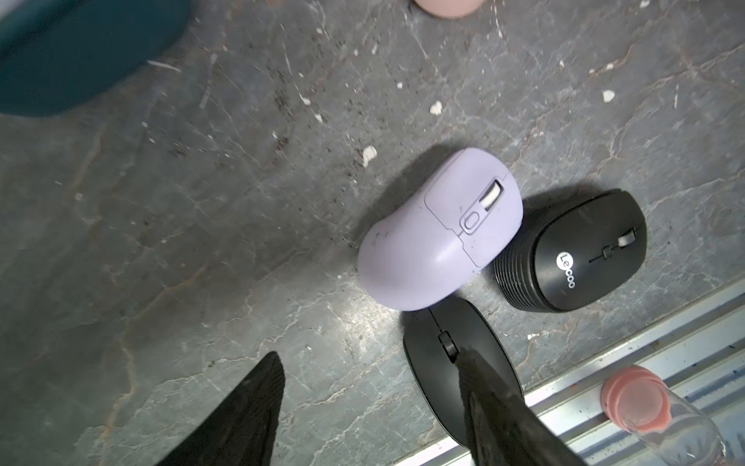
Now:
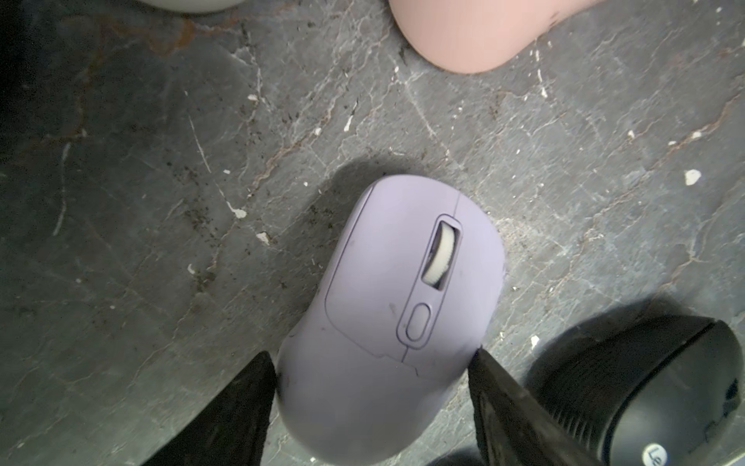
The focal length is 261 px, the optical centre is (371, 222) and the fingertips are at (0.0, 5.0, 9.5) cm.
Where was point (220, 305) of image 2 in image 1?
[289, 160]
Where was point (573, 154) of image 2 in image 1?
[520, 75]
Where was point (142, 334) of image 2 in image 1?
[242, 174]
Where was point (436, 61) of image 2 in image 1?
[430, 10]
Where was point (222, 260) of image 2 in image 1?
[293, 130]
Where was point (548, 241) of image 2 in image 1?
[504, 134]
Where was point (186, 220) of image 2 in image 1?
[275, 103]
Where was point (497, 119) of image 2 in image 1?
[469, 50]
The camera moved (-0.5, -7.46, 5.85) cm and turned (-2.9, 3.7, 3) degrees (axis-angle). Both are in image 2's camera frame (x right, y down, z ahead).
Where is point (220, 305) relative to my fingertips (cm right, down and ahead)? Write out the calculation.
Match in image 1: (289, 160)
Lens distortion: small
With the camera's turn undone = (289, 160) rotated by (2.9, -3.7, -3) degrees = (265, 149)
Disparity in y = 149 − 305 = -156 px
Pixels from centre = 149 − 222 = -73 px
Depth = (focal length × move down − pixels from centre × move ahead) ÷ disparity = (261 × (-7.46) − (-73) × 5.85) ÷ (-156) = (-1947.06 − (-427.05)) ÷ (-156) = -1520.01 ÷ (-156) = 9.7 cm
Right of the camera ≈ -5.6 cm
Down from the camera ≈ 2.9 cm
Offset = (right, down, depth) − fingertips = (-5.6, 2.9, 9.7) − (0.0, 5.0, 9.5) = (-5.6, -2.1, 0.2) cm
Would the fingertips close on that exact spot? no
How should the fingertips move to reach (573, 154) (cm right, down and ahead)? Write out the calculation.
Match in image 1: (520, 75)
Lens distortion: small, but non-square pixels can throw off triangulation
Depth ≈ 11.1 cm
Right of the camera ≈ 8.6 cm
Down from the camera ≈ -2.7 cm
Offset = (right, down, depth) − fingertips = (8.6, -2.7, 11.1) − (0.0, 5.0, 9.5) = (8.6, -7.7, 1.6) cm
Would the fingertips close on that exact spot? no
